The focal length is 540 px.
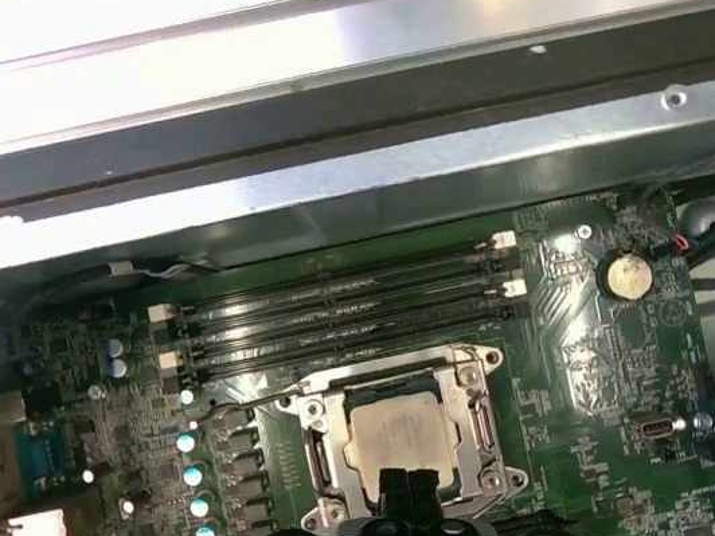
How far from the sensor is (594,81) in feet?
0.296

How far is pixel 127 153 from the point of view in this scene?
0.297 feet

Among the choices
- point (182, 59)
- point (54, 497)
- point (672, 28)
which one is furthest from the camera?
point (182, 59)

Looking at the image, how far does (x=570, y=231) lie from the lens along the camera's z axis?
0.778ft

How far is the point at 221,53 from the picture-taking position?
0.895ft

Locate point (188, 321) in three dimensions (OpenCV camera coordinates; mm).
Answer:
(-73, 24, 234)

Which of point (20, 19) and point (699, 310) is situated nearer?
point (699, 310)

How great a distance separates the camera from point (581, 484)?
0.757ft

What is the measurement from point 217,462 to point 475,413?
116 mm

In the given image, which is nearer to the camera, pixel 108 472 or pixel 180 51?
pixel 108 472

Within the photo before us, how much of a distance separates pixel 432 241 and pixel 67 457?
7.41 inches

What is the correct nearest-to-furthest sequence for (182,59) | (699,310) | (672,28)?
1. (672,28)
2. (699,310)
3. (182,59)

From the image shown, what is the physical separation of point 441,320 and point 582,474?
3.70 inches

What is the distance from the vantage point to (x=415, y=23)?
27.1 centimetres

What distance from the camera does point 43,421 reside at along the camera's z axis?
0.776 feet

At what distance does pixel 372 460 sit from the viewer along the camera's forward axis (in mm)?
226

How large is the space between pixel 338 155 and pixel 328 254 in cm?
14.8

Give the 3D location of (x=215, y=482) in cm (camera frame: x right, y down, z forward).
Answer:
(-6.3, 9.6, 23.4)

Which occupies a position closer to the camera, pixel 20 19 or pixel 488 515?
pixel 488 515

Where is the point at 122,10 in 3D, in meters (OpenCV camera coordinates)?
(-0.118, -0.130, 0.274)

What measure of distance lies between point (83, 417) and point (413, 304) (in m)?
0.156

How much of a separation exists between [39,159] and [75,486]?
191mm

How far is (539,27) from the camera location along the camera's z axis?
0.269 metres
